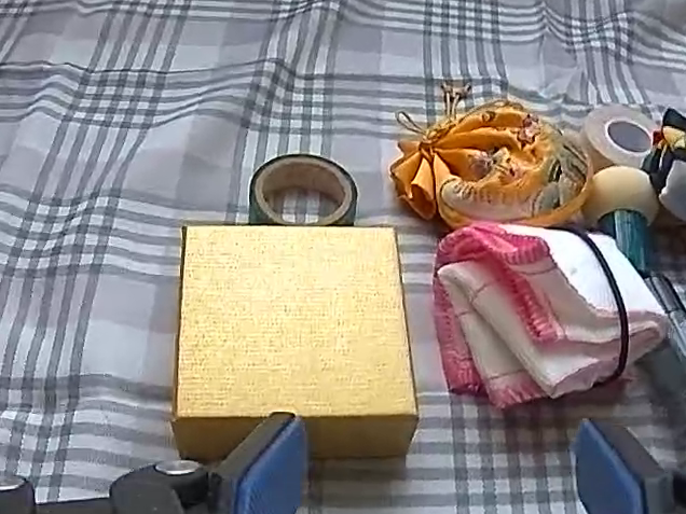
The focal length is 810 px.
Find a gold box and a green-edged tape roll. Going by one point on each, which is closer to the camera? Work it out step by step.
Gold box: at (287, 316), depth ≈ 29.4 cm
Green-edged tape roll: at (292, 170), depth ≈ 37.5 cm
Compare the depths: 29.4 < 37.5
Closer to the camera: gold box
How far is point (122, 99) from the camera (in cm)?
40.3
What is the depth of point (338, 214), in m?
0.357
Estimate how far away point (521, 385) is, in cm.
30.6
